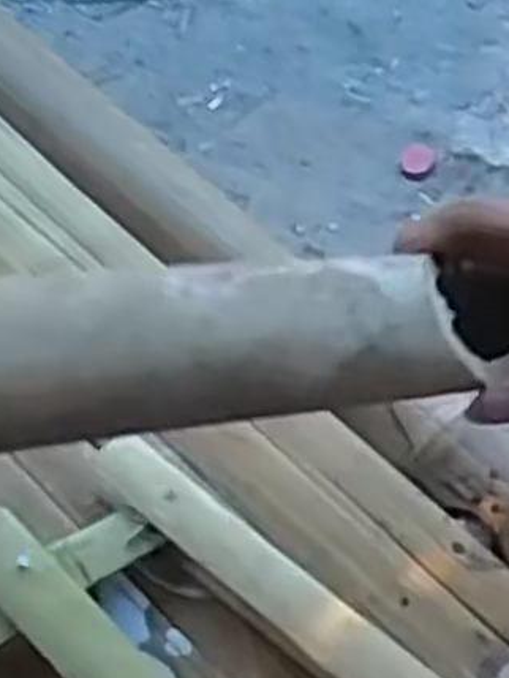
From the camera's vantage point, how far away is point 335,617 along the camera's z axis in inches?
17.34

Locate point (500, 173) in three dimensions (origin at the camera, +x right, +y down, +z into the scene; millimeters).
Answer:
(277, -186, 1343)

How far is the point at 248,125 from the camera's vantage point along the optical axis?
56.61 inches

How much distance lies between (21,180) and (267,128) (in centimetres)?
87.6

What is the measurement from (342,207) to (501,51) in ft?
0.957

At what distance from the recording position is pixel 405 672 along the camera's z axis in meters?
0.426

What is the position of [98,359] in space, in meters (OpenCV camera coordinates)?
(-0.037, 0.005, 0.291)

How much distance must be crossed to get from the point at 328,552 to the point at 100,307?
20.9 cm

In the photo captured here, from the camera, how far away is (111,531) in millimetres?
469

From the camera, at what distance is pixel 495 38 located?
1466mm

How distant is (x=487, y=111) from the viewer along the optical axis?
1.408 m

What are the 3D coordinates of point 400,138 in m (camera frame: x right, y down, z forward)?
(0.172, -0.234, 1.409)

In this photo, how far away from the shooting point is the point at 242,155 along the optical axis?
4.664 feet

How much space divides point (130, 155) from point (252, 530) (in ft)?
0.689

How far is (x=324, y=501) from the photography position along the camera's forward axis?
0.484 m

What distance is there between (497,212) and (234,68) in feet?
3.799

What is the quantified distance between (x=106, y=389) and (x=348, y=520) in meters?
0.207

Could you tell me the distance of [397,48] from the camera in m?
1.473
